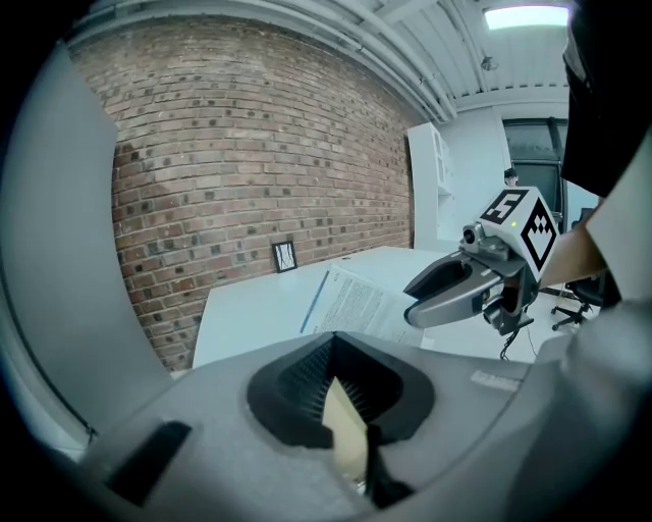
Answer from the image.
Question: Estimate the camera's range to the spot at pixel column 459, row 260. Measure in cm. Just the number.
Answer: 16.1

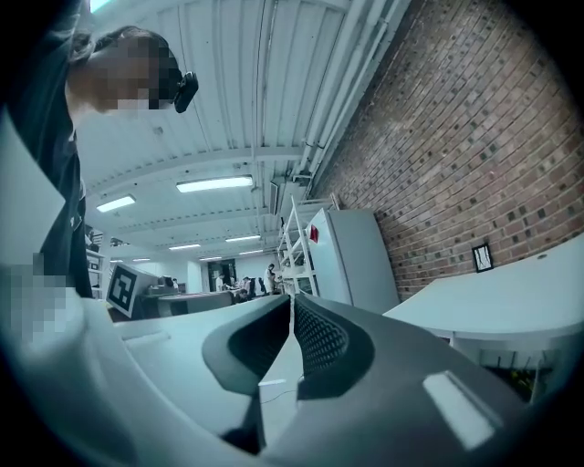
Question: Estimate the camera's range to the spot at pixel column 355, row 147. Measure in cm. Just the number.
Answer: 137.5

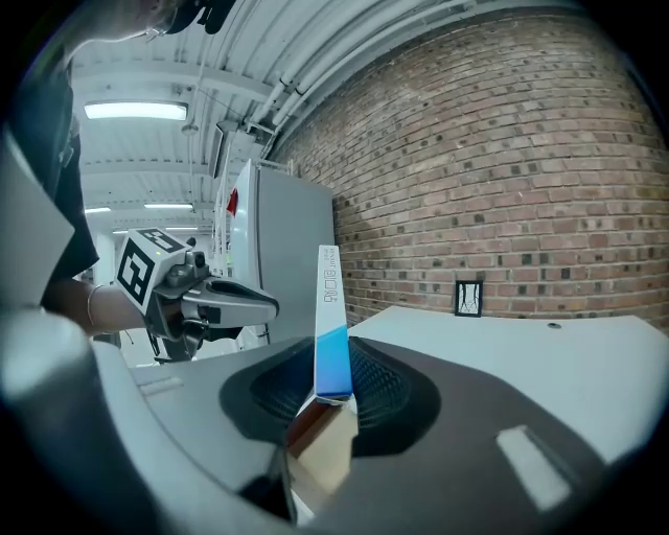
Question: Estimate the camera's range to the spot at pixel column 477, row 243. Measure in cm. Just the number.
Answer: 52.2

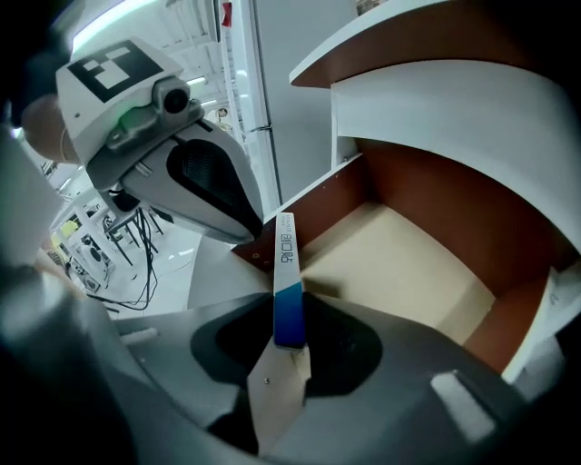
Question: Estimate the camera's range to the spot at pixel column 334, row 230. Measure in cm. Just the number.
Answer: 26.7

